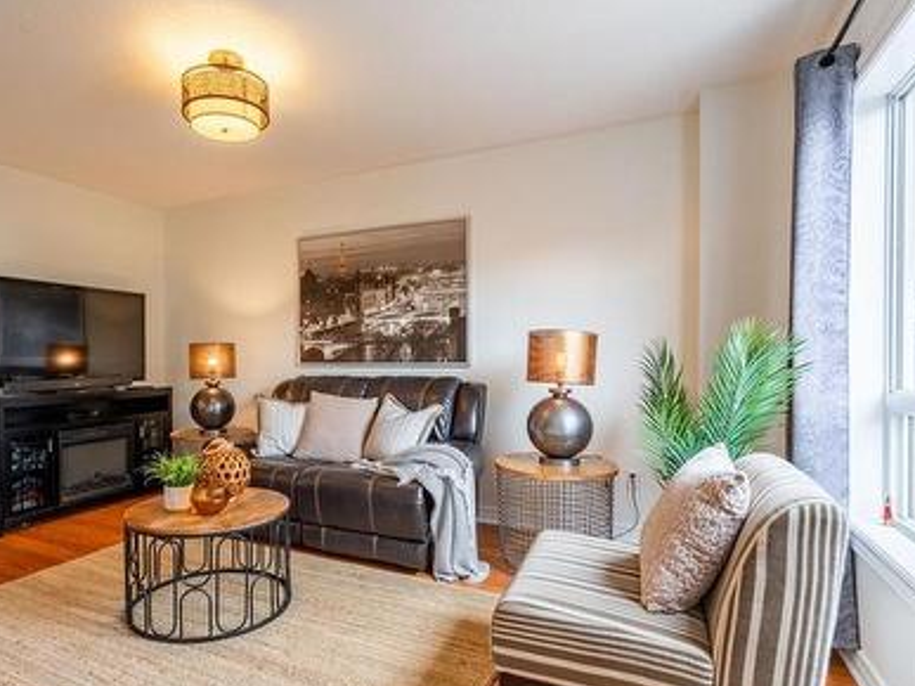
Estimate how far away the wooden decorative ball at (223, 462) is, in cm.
217.8
